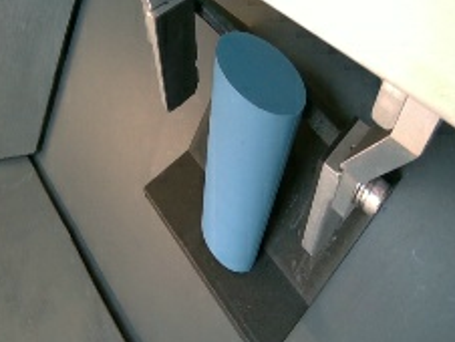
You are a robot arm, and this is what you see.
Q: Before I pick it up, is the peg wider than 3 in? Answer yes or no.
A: No.
